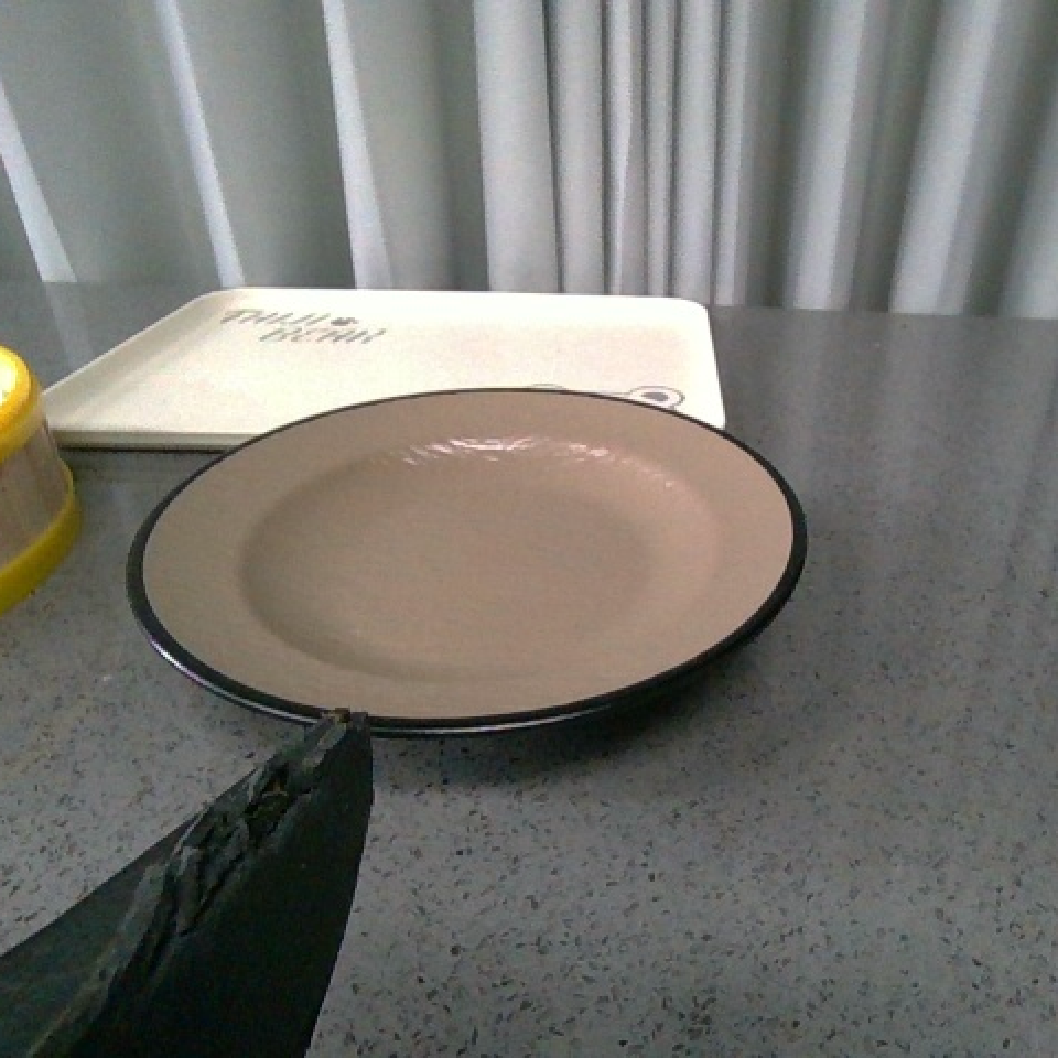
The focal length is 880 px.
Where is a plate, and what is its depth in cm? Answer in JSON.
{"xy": [468, 560], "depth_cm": 33.9}
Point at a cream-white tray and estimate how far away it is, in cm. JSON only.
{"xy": [247, 362], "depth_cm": 58.8}
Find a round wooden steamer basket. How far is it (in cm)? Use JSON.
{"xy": [3, 486], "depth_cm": 33.2}
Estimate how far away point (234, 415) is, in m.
0.506
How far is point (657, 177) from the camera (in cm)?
67.3
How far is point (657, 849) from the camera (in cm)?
24.4
